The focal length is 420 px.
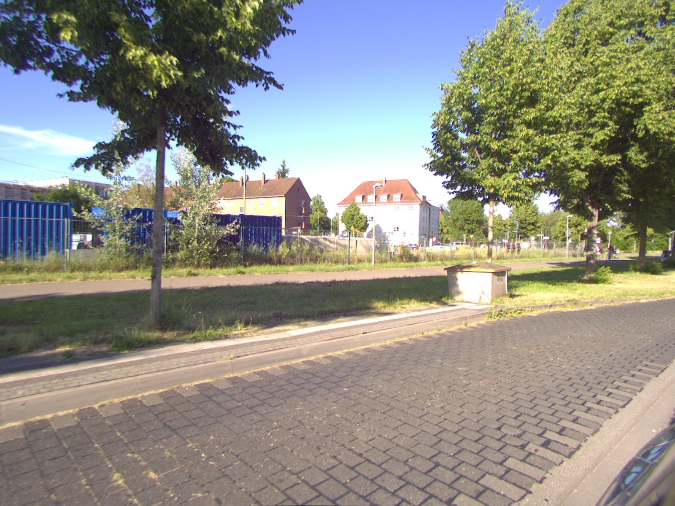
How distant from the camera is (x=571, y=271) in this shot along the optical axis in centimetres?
2355

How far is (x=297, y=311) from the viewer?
7.42 metres

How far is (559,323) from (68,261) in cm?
1459

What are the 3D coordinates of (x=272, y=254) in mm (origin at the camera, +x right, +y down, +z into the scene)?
(-3198, 84, 20185)

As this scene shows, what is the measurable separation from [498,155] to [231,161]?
8323 millimetres

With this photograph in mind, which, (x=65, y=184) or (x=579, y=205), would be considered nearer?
(x=579, y=205)

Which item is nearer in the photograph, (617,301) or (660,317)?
(660,317)

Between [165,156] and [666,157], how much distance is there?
22368 mm

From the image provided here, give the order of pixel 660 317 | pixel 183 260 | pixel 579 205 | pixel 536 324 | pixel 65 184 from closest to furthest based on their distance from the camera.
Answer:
pixel 536 324, pixel 660 317, pixel 183 260, pixel 579 205, pixel 65 184

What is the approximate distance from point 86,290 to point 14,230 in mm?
5971

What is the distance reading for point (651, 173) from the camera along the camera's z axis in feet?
71.3

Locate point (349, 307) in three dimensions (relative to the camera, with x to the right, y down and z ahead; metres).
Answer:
(0.22, 1.03, 8.25)

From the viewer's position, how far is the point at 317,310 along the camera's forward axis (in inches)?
301

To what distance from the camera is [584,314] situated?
30.1 ft

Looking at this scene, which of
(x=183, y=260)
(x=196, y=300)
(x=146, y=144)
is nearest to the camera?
(x=146, y=144)

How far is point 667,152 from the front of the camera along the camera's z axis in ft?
58.0

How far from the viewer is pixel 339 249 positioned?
76.6 ft

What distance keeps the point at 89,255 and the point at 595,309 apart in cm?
1596

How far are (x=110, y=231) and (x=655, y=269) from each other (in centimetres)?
2947

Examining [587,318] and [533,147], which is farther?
[533,147]

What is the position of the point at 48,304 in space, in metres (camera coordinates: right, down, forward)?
(-5.56, 0.96, 7.73)

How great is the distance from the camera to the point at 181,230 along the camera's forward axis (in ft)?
55.2

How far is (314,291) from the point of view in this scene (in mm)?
10827
